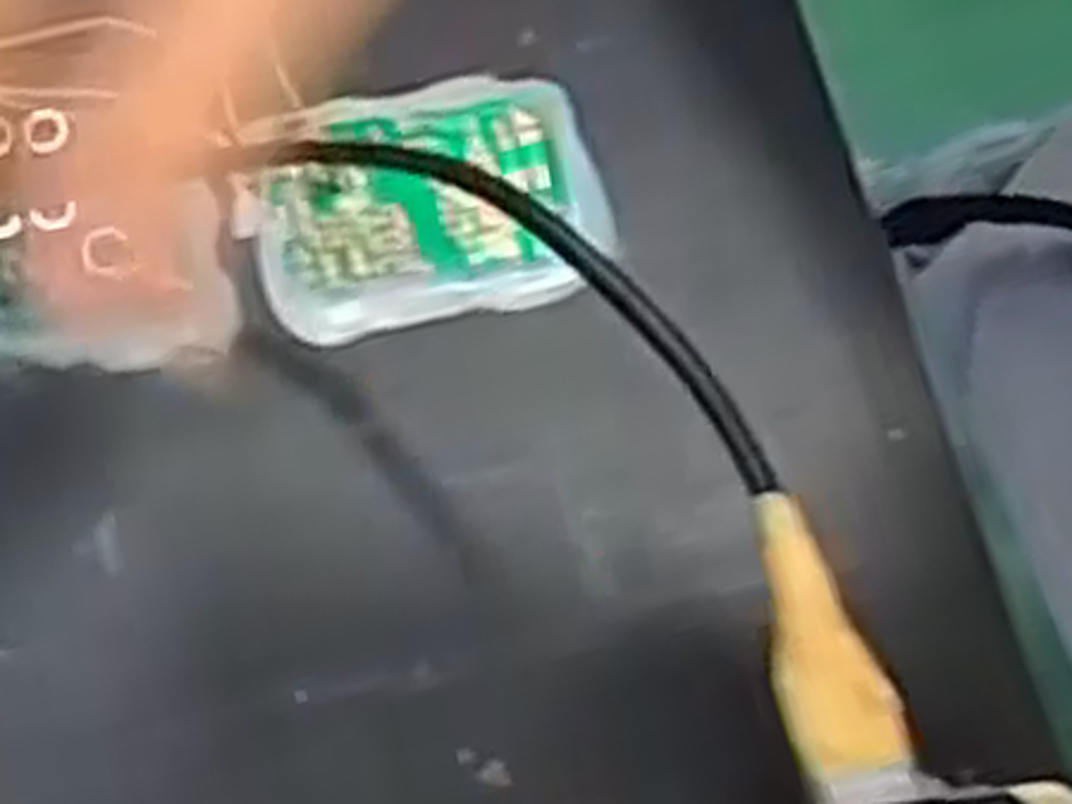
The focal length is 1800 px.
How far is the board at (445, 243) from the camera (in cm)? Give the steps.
Edges: (238, 232), (595, 162)
Physical size ≈ 7.1 cm
Size in pixels = √((595 - 238)² + (232 - 162)²) = 364 px
Distance from the camera = focal length × physical size / size in pixels = 1800 × 7.1 / 364 = 35.1 cm
